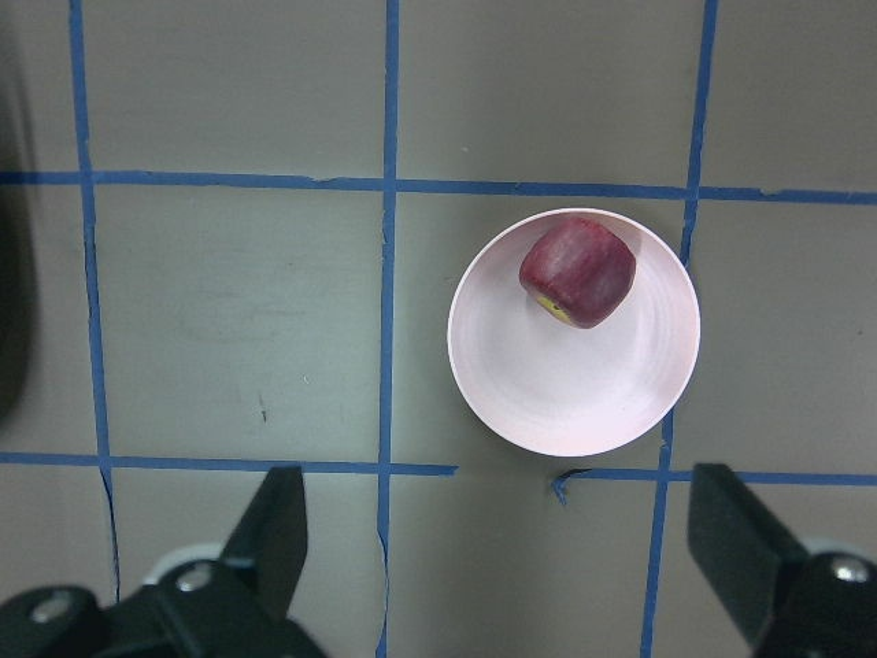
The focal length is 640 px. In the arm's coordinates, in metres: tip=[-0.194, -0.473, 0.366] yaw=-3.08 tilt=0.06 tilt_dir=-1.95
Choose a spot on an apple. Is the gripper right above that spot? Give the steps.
Apple: pixel (580, 267)
Where the gripper would land: (464, 308)
Gap right in the picture ≈ 0.079 m
Gap up in the picture ≈ 0.033 m
Picture right, in the arm's axes = (cos(yaw), sin(yaw)) = (cos(-3.08), sin(-3.08)) = (-0.998, -0.062)
Picture up, in the arm's axes = (-sin(yaw), cos(yaw)) = (0.062, -0.998)
Move = gap right × picture right + gap up × picture up = 0.079 × (-0.998, -0.062) + 0.033 × (0.062, -0.998) = (-0.077, -0.038) m
Target = tip + move = (-0.194, -0.473) + (-0.077, -0.038) = (-0.271, -0.511) m
Length of the move = √((-0.077)² + (-0.038)²) = 0.086 m
Lined up (within 0.02 m)? 0.086 ≥ 0.02, so no
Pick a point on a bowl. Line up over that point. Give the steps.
Bowl: pixel (562, 390)
Where the gripper would land: (464, 308)
Gap right in the picture ≈ 0.080 m
Gap up in the picture ≈ -0.071 m
Picture right, in the arm's axes = (cos(yaw), sin(yaw)) = (cos(-3.08), sin(-3.08)) = (-0.998, -0.062)
Picture up, in the arm's axes = (-sin(yaw), cos(yaw)) = (0.062, -0.998)
Move = gap right × picture right + gap up × picture up = 0.080 × (-0.998, -0.062) + (-0.071) × (0.062, -0.998) = (-0.084, 0.066) m
Target = tip + move = (-0.194, -0.473) + (-0.084, 0.066) = (-0.278, -0.407) m
Length of the move = √((-0.084)² + 0.066²) = 0.107 m
Lined up to begin with (within 0.02 m)? 0.107 ≥ 0.02, so no
